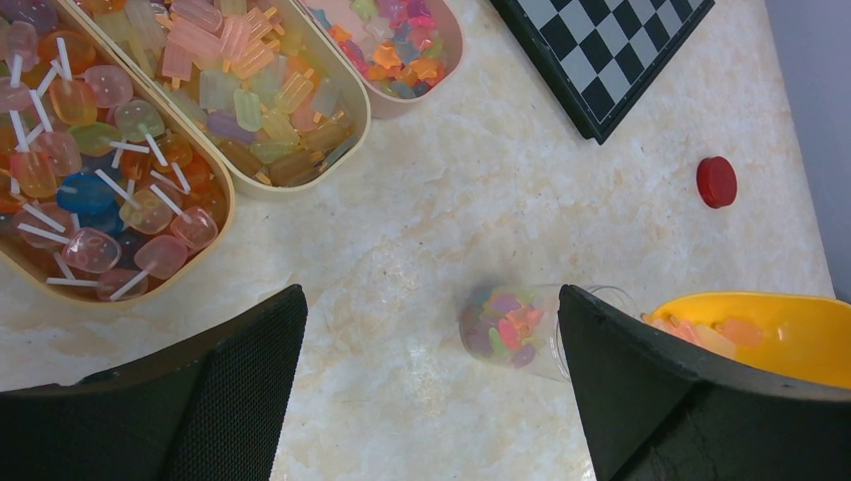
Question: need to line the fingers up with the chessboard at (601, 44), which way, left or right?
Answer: right

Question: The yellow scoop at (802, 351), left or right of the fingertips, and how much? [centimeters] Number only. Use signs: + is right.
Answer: +21.3

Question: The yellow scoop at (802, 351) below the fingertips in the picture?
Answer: yes

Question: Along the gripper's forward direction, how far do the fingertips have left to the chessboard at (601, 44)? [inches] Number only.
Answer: 13.8

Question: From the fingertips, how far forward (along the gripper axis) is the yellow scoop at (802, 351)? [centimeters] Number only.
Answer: 2.9

